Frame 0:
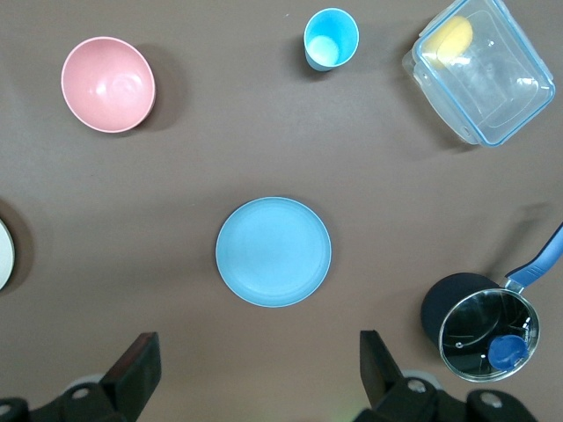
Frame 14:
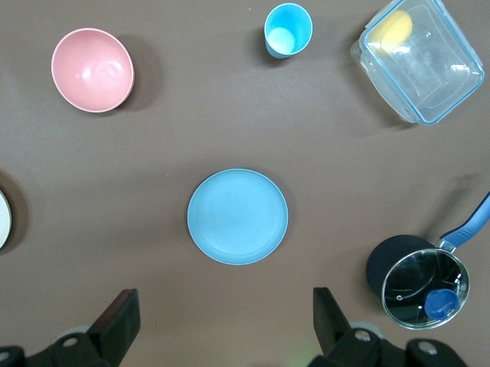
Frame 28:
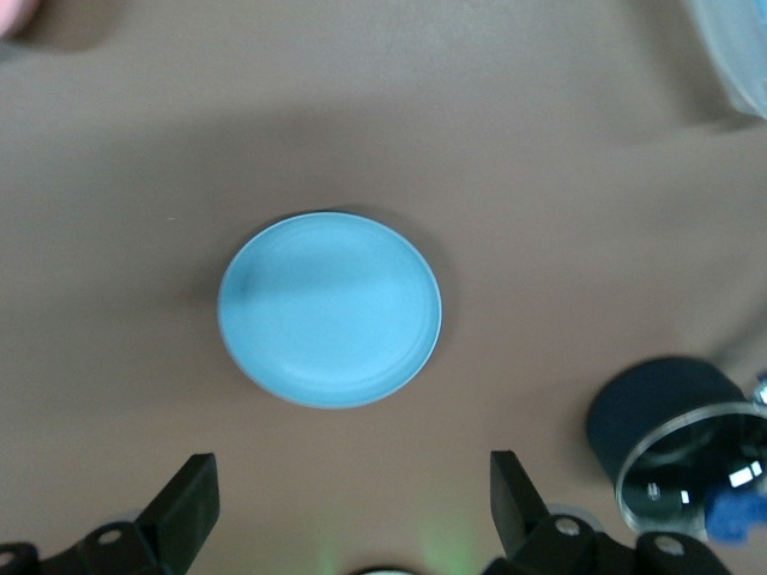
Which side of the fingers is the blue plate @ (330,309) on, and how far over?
4 centimetres to the left
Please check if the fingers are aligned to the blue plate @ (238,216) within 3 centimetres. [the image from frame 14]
no
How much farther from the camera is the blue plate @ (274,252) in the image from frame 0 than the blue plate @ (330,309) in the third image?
17 centimetres
